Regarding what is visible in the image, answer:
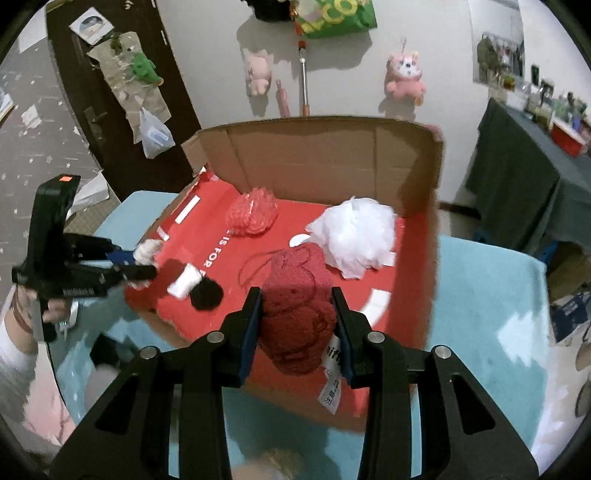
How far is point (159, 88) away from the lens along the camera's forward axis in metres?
1.04

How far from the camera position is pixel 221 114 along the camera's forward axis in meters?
1.33

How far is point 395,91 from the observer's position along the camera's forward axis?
0.76m

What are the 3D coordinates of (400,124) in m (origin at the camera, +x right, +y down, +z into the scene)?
(0.111, -0.115, 0.196)

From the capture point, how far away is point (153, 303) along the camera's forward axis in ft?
0.86

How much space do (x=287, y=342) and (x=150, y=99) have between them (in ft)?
4.97

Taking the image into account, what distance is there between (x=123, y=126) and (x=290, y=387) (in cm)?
144.3

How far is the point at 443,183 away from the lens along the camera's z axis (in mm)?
1050

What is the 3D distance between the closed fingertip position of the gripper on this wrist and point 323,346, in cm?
4.5

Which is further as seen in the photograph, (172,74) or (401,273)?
(172,74)

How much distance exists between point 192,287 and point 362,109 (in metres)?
1.09

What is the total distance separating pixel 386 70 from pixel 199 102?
4.008 feet

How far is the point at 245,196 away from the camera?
0.985 ft

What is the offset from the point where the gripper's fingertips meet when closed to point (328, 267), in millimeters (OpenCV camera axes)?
(39, 0, 129)

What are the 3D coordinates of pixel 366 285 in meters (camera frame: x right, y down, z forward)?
(0.080, 0.054, 0.234)

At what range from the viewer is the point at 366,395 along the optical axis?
0.16 m

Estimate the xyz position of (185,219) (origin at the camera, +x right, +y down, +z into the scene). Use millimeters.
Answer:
(-170, -26, 333)

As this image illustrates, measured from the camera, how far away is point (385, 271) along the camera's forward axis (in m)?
0.24

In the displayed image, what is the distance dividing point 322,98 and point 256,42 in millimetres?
481

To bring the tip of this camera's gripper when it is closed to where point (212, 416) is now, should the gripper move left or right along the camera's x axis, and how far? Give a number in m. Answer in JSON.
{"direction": "left", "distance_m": 0.021}

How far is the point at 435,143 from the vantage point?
7.04 inches

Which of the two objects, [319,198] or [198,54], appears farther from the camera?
[198,54]

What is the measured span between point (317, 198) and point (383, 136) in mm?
138

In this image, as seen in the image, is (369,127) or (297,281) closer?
(297,281)

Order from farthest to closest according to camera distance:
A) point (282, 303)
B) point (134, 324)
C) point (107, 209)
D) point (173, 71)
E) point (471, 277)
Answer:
1. point (173, 71)
2. point (107, 209)
3. point (134, 324)
4. point (471, 277)
5. point (282, 303)

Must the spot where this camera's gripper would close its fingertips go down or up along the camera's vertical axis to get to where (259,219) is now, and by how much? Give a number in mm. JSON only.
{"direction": "up", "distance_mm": 58}

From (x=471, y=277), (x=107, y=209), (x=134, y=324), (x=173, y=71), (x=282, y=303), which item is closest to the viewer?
(x=282, y=303)
